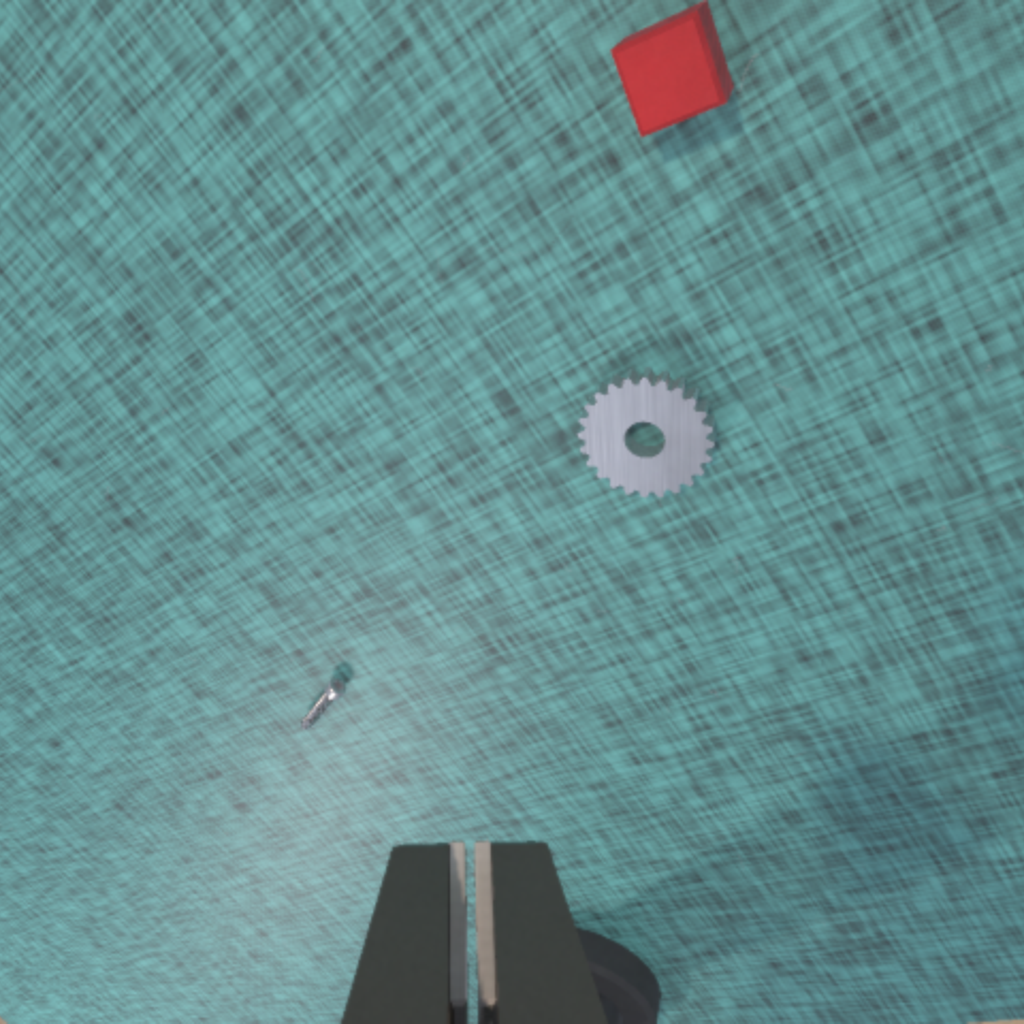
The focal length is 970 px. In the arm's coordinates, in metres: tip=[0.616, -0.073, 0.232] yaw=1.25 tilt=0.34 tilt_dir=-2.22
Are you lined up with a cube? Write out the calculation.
Cube: at (673, 69)
Going straight down, the gripper lands at: (712, 206)
Gap right in the picture ~ -0.013 m
Gap up in the picture ~ 0.042 m
Picture right, in the arm's axes = (cos(yaw), sin(yaw)) = (cos(1.25), sin(1.25)) = (0.315, 0.949)
Picture up, in the arm's axes = (-sin(yaw), cos(yaw)) = (-0.949, 0.315)
Move = gap right * picture right + gap up * picture up = -0.013 * (0.315, 0.949) + 0.042 * (-0.949, 0.315) = (-0.044, 0.001) m
New position = tip + move = (0.616, -0.073) + (-0.044, 0.001) = (0.572, -0.072) m
Length of the move = sqrt((-0.044)**2 + 0.001**2) = 0.044 m
Lined up (within 0.02 m)? 0.044 >= 0.02, so no
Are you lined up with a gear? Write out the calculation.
Gear: at (660, 410)
Going straight down, the gripper lands at: (712, 206)
Gap right in the picture ~ -0.008 m
Gap up in the picture ~ -0.068 m
Picture right, in the arm's axes = (cos(yaw), sin(yaw)) = (cos(1.25), sin(1.25)) = (0.315, 0.949)
Picture up, in the arm's axes = (-sin(yaw), cos(yaw)) = (-0.949, 0.315)
Move = gap right * picture right + gap up * picture up = -0.008 * (0.315, 0.949) + (-0.068) * (-0.949, 0.315) = (0.062, -0.029) m
New position = tip + move = (0.616, -0.073) + (0.062, -0.029) = (0.678, -0.102) m
Length of the move = sqrt(0.062**2 + (-0.029)**2) = 0.068 m
Lined up (within 0.02 m)? 0.068 >= 0.02, so no
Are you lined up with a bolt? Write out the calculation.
Bolt: at (329, 694)
Going straight down, the gripper lands at: (712, 206)
Gap right in the picture ~ -0.149 m
Gap up in the picture ~ -0.245 m
Picture right, in the arm's axes = (cos(yaw), sin(yaw)) = (cos(1.25), sin(1.25)) = (0.315, 0.949)
Picture up, in the arm's axes = (-sin(yaw), cos(yaw)) = (-0.949, 0.315)
Move = gap right * picture right + gap up * picture up = -0.149 * (0.315, 0.949) + (-0.245) * (-0.949, 0.315) = (0.186, -0.219) m
New position = tip + move = (0.616, -0.073) + (0.186, -0.219) = (0.802, -0.292) m
Length of the move = sqrt(0.186**2 + (-0.219)**2) = 0.287 m
Lined up (within 0.02 m)? 0.287 >= 0.02, so no
